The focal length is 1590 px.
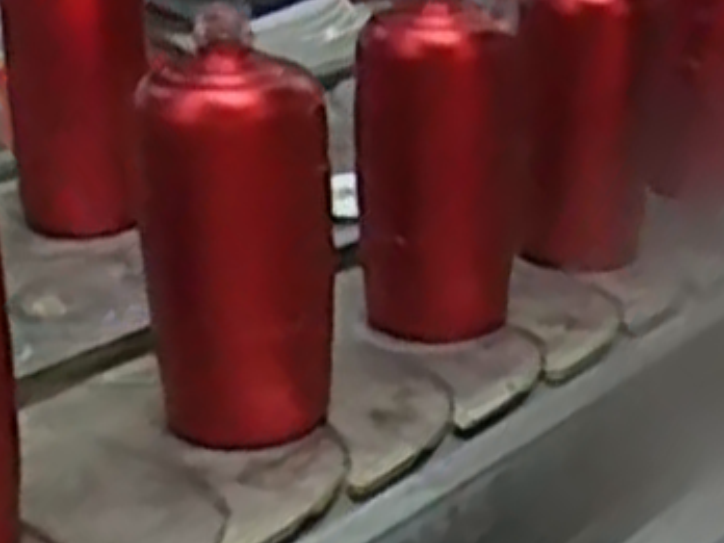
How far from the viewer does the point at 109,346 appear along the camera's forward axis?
0.769m

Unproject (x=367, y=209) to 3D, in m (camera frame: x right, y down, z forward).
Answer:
(0.003, -0.031, 0.803)

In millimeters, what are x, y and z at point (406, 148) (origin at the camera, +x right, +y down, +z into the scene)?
(22, -60, 782)

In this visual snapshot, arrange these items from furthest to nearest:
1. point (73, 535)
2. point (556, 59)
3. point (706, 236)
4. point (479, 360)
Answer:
point (706, 236) → point (556, 59) → point (479, 360) → point (73, 535)

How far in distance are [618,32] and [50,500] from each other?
15.60 inches

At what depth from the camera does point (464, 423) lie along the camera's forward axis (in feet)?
2.393

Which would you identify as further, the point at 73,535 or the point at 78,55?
the point at 78,55

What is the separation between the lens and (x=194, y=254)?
0.681 m

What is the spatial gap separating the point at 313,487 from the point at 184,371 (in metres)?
0.089

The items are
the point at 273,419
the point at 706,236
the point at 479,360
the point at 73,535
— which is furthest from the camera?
the point at 706,236

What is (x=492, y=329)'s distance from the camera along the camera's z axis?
0.847m

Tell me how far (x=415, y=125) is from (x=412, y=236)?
57 mm

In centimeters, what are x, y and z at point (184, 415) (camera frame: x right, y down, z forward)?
(-8.0, 6.5, 71.5)

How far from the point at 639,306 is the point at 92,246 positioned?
1.038 ft

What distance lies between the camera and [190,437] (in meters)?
0.717

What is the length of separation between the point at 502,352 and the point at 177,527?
218 mm

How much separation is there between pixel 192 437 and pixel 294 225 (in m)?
0.114

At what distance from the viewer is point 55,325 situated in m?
0.793

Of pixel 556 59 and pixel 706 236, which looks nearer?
pixel 556 59

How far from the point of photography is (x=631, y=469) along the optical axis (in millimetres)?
749

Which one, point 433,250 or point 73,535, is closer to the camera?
point 73,535

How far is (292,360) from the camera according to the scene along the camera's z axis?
70.2 cm

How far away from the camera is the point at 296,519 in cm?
64.3
